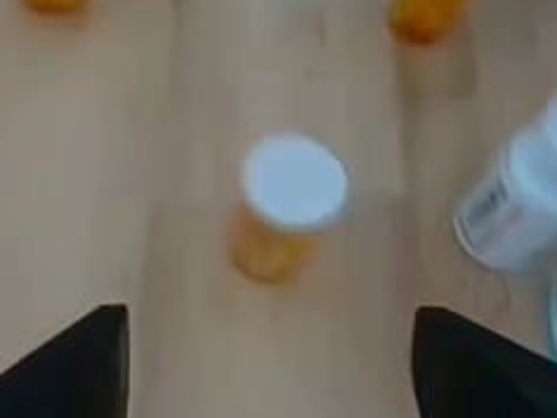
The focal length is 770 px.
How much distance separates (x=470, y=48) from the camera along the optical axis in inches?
19.19

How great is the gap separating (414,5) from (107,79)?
18.6 cm

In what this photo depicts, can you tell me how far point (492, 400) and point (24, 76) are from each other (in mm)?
373

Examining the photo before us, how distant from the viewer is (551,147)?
1.111 feet

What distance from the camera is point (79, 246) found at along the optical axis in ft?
1.200

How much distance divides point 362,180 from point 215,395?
0.475 ft

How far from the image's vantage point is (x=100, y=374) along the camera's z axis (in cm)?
8.4

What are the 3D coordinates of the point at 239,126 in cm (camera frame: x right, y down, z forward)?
(-2.2, -4.5, 42.1)

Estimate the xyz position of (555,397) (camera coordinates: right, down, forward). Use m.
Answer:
(0.028, 0.019, 0.079)

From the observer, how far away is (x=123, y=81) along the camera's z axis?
42.0 centimetres

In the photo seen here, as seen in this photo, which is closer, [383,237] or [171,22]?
[383,237]

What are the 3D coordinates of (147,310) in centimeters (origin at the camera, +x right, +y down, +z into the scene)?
(-6.3, 4.8, 35.8)

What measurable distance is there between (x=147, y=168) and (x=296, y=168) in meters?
0.098

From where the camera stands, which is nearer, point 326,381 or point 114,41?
point 326,381

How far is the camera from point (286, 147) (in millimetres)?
338

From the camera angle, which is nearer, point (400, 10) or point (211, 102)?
point (211, 102)

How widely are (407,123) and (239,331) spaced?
0.163 m

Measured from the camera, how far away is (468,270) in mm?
407

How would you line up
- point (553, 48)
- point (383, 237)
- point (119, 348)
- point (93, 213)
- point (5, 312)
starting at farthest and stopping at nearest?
1. point (553, 48)
2. point (383, 237)
3. point (93, 213)
4. point (5, 312)
5. point (119, 348)

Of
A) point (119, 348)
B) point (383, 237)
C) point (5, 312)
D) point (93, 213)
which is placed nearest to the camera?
point (119, 348)

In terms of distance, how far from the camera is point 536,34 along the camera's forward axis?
0.506 m

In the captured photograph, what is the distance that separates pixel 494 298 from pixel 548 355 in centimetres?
3.8

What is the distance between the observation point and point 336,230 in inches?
15.81
